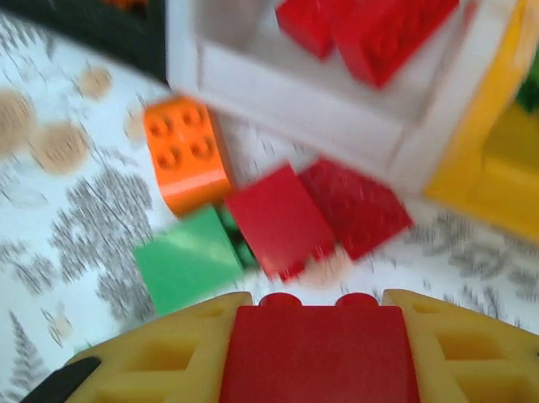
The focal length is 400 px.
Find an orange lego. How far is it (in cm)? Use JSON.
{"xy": [188, 150], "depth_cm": 18.2}
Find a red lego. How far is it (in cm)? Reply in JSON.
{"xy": [315, 355], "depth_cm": 7.0}
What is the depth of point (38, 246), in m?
0.20
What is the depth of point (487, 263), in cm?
18.1
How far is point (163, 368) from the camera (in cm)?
7.1
